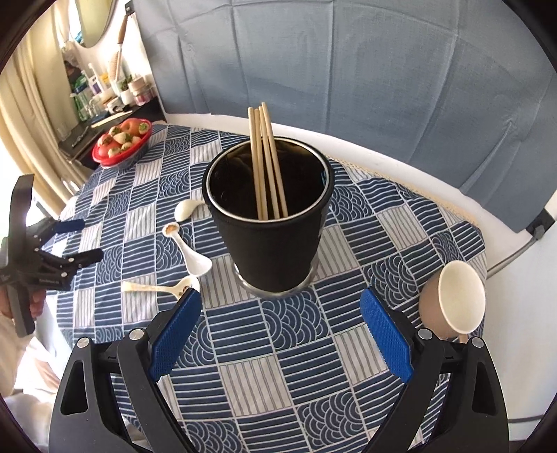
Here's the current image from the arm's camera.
Question: What's the range from the camera to the point at (112, 238)? Use metres.
Answer: 0.327

Question: Is the point at (269, 223) nearer the camera than the point at (176, 290), or is it the reverse?
Answer: point at (269, 223)

Question: So how far is the point at (388, 299) from the point at (269, 223)? Use metres.
Answer: 0.222

Question: Tell me the distance between the point at (176, 290) and the point at (308, 335). Use metres.
Answer: 0.190

